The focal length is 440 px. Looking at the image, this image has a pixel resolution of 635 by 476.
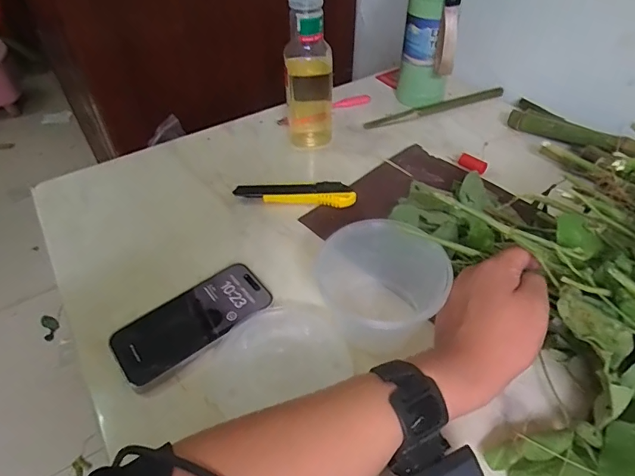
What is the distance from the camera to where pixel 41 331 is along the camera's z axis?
5.044ft

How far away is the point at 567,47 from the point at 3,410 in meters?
1.706

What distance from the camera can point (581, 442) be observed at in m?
0.328

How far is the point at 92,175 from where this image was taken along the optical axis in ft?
2.046

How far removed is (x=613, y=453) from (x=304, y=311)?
265 millimetres

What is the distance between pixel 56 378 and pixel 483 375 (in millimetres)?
1459

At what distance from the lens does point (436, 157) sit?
0.614 metres

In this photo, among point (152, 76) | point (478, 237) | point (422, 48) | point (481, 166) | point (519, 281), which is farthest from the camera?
point (152, 76)

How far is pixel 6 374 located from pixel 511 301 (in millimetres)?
1488

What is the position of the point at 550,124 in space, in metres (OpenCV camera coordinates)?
(0.329, -0.160, 0.622)

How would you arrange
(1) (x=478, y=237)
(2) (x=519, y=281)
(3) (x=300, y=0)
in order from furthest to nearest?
(3) (x=300, y=0)
(1) (x=478, y=237)
(2) (x=519, y=281)

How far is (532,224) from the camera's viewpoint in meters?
0.458

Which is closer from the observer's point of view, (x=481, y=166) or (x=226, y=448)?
(x=226, y=448)

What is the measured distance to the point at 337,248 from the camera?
41.4 cm

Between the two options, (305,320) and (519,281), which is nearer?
(519,281)

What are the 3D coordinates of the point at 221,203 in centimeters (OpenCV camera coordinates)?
(-12.2, -4.4, 55.7)

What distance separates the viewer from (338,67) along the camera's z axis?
100.7 cm

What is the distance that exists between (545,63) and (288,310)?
610 millimetres

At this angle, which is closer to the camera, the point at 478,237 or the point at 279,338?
the point at 279,338

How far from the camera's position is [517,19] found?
0.728 meters

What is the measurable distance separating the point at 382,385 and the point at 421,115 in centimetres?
50.3

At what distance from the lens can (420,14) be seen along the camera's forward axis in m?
0.621

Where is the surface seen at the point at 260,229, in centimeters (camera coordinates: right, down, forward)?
(-6.8, -1.0, 52.4)
